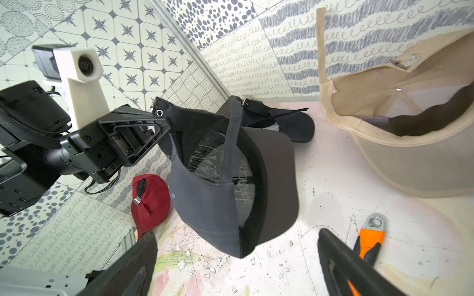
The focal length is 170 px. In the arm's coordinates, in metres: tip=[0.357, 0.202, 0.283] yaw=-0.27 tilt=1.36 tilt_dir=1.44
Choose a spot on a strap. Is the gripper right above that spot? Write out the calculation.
Strap: at (321, 10)
Where the gripper would land: below the image
Gap right in the image ≈ 0.180 m
Gap up in the image ≈ 0.372 m
Image right, in the arm's axes = (cos(yaw), sin(yaw)) = (cos(-0.27), sin(-0.27)) = (0.964, -0.267)
Image up, in the arm's axes = (-sin(yaw), cos(yaw)) = (0.267, 0.964)
Move = gap right × image right + gap up × image up = 0.180 × (0.964, -0.267) + 0.372 × (0.267, 0.964) = (0.273, 0.311) m
Target = tip + move = (0.357, 0.202) + (0.273, 0.311) = (0.630, 0.513) m
Distance to move = √(0.273² + 0.311²) = 0.414 m
Lined up (within 0.02 m)? 0.414 ≥ 0.02, so no
